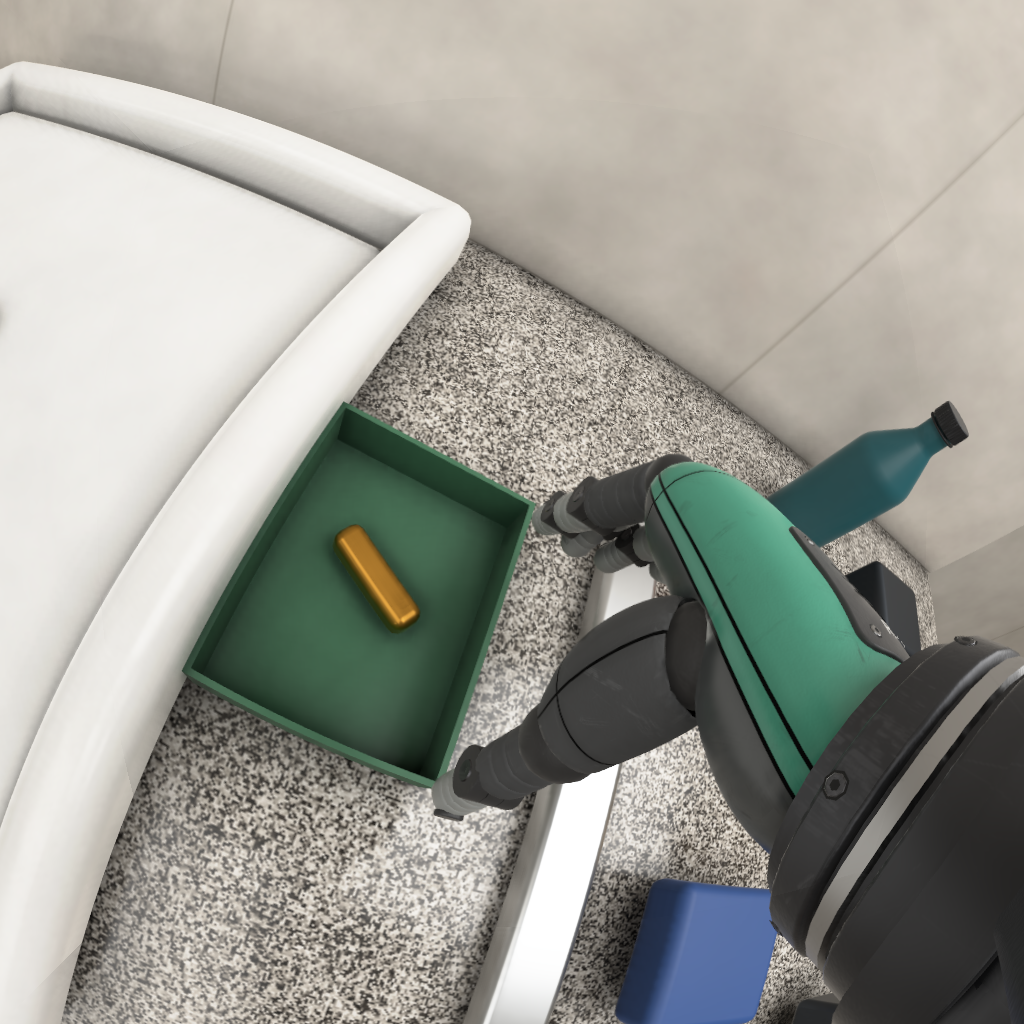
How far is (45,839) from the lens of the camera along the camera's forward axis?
10.4cm

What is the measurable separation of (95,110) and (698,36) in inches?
20.69

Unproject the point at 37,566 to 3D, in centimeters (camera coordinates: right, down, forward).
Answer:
(-22.1, 2.5, 17.5)

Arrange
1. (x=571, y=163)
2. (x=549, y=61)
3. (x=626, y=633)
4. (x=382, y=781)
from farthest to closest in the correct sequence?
(x=571, y=163), (x=549, y=61), (x=382, y=781), (x=626, y=633)

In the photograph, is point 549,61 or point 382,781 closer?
point 382,781

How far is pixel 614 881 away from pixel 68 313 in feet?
1.539

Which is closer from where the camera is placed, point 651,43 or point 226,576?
point 226,576

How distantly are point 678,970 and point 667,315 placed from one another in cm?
49.1

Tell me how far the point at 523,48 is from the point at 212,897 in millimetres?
552

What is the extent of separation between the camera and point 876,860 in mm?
42

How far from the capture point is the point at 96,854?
123 millimetres

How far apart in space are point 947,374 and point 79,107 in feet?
2.901

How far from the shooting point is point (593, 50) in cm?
27.7

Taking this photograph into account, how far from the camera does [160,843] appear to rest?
16.6 cm

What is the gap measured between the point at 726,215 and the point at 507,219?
7.40 inches

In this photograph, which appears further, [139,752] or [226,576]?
[226,576]

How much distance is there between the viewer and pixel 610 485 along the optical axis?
0.161 m

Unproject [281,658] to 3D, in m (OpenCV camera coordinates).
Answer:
(-0.110, 0.070, 0.228)

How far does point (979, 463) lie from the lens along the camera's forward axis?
0.432 m

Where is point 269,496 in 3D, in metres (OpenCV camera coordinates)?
(-0.107, -0.007, 0.215)

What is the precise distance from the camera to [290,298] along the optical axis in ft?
0.996

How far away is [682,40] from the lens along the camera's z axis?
25.3 centimetres

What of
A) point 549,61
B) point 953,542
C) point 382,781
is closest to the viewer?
point 382,781
